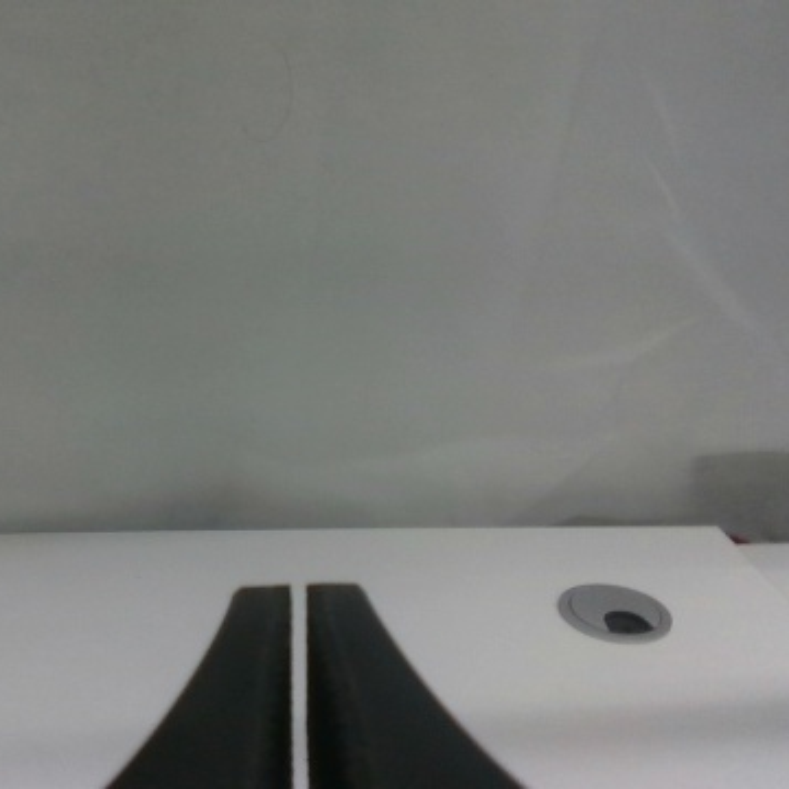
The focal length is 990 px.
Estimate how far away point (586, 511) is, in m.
0.66
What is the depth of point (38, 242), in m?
0.56
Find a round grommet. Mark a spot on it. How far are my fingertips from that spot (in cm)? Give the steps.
Where the fingertips would meet: at (312, 667), depth ~ 11.9 cm
Round grommet: at (619, 614), depth ~ 51.7 cm
Ahead = object depth - fingertip depth = 51.7 - 11.9 = 39.8 cm
Right of the fingertips ~ 18.4 cm
Down from the fingertips ~ 8.0 cm
Straight-line distance = sqrt(ahead**2 + right**2 + down**2) = sqrt(39.8**2 + 18.4**2 + 8.0**2) = 44.6 cm
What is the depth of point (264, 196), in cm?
56.0
